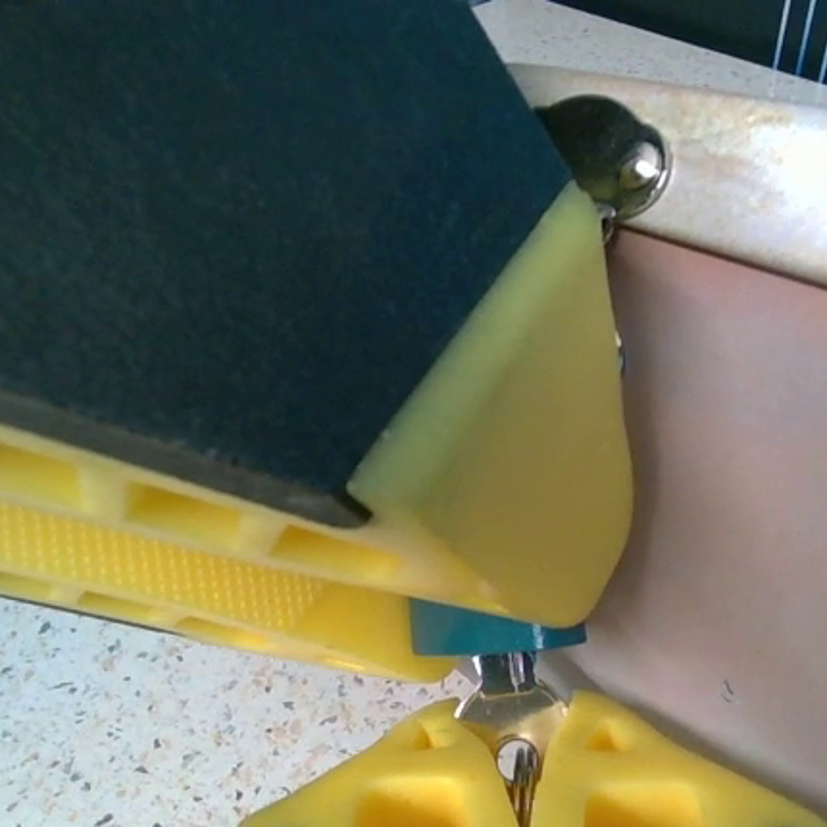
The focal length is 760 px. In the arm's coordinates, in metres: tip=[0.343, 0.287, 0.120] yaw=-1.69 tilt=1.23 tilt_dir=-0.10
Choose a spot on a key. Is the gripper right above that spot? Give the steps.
Key: at (510, 697)
Going straight down, the gripper lands at: (527, 748)
Offset right in the picture: about -0.001 m
Offset up in the picture: about 0.003 m
Picture right, in the arm's axes = (cos(yaw), sin(yaw)) = (cos(-1.69), sin(-1.69)) = (-0.119, -0.993)
Picture up, in the arm's axes = (-sin(yaw), cos(yaw)) = (0.993, -0.119)
Move = offset right * picture right + offset up * picture up = -0.001 * (-0.119, -0.993) + 0.003 * (0.993, -0.119) = (0.003, 0.001) m
New position = tip + move = (0.343, 0.287) + (0.003, 0.001) = (0.346, 0.288) m
Distance to move = sqrt(0.003^2 + 0.001^2) = 0.003 m
Lined up (within 0.02 m)? 0.003 < 0.02, so yes
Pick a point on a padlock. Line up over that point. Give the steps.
Padlock: at (476, 629)
Going straight down, the gripper lands at: (527, 748)
Offset right in the picture: about -0.005 m
Offset up in the picture: about 0.005 m
Picture right, in the arm's axes = (cos(yaw), sin(yaw)) = (cos(-1.69), sin(-1.69)) = (-0.119, -0.993)
Picture up, in the arm's axes = (-sin(yaw), cos(yaw)) = (0.993, -0.119)
Move = offset right * picture right + offset up * picture up = -0.005 * (-0.119, -0.993) + 0.005 * (0.993, -0.119) = (0.006, 0.004) m
New position = tip + move = (0.343, 0.287) + (0.006, 0.004) = (0.349, 0.291) m
Distance to move = sqrt(0.006^2 + 0.004^2) = 0.007 m
Lined up before moving (within 0.02 m)? 0.007 < 0.02, so yes
